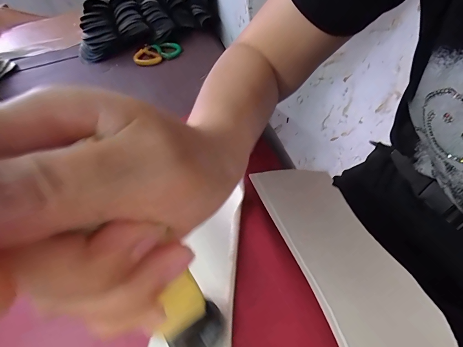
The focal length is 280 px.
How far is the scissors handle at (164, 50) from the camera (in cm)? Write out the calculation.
Opposite edges: (151, 47), (181, 47)
True size: about 6.8 cm
Apparent size = 181 - 151 = 30 px
Depth = focal length * true size / apparent size = 280 * 6.8 / 30 = 63.5 cm
